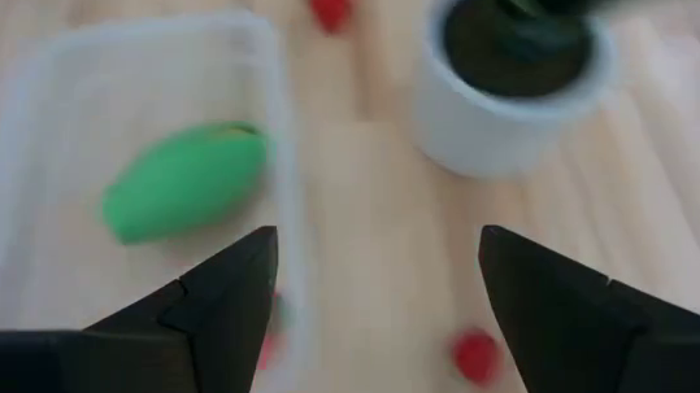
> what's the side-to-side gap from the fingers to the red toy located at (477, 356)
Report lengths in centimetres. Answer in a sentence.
The sideways correction needed to align the end effector with the red toy located at (477, 356) is 5.0 centimetres to the right.
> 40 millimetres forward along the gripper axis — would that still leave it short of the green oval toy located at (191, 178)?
yes
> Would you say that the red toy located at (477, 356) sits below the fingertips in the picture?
Yes.
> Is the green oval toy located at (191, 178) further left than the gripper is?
yes
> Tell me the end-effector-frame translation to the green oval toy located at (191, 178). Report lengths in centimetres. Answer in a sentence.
Go 8.7 centimetres to the left, 2.0 centimetres down and 9.5 centimetres forward.
